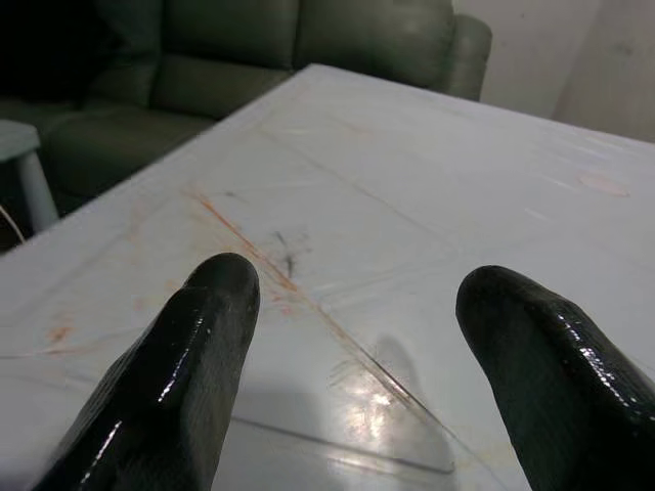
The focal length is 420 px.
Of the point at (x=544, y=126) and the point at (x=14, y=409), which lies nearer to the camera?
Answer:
point at (x=14, y=409)
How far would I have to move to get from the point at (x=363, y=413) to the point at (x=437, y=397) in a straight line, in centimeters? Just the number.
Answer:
3.4
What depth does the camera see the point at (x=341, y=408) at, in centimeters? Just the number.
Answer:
15.8
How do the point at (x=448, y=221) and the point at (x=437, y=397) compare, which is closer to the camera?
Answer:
point at (x=437, y=397)
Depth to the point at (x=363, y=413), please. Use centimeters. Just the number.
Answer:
15.8
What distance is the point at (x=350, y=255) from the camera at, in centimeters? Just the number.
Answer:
25.0
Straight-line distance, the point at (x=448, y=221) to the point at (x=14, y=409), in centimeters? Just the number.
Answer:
27.5
